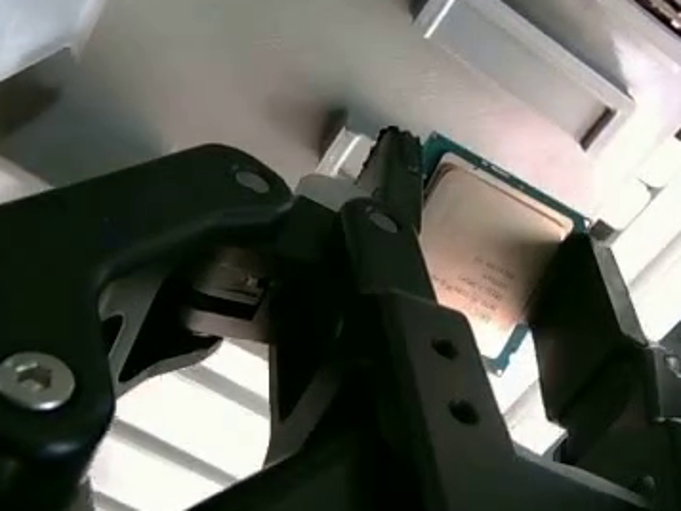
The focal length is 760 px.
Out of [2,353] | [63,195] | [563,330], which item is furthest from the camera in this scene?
[563,330]

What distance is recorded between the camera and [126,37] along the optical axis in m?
0.205

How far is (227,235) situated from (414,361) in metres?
0.034

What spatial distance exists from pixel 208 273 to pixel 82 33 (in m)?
0.123

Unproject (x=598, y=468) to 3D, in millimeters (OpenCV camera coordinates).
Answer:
(39, 32, 109)

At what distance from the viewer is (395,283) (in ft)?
0.334

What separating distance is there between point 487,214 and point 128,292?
0.243ft

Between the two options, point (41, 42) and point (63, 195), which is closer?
point (63, 195)

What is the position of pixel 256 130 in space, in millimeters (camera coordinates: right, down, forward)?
(-22, -34, 213)

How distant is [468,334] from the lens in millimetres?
94

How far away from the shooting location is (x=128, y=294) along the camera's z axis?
3.74 inches

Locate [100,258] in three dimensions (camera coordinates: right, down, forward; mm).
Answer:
(-27, 0, 88)

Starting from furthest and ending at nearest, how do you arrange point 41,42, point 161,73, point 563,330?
point 161,73
point 41,42
point 563,330

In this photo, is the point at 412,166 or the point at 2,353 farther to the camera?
the point at 412,166

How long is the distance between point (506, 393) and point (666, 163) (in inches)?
3.72

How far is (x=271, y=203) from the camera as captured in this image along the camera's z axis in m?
0.111

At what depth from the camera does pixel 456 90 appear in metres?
0.198

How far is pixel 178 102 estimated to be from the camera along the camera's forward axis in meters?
0.212

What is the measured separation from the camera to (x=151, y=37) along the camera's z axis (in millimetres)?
204

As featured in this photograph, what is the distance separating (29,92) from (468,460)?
18.3 centimetres

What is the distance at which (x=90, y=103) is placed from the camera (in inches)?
8.46

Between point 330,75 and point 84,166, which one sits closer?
point 330,75

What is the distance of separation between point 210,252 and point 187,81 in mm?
114
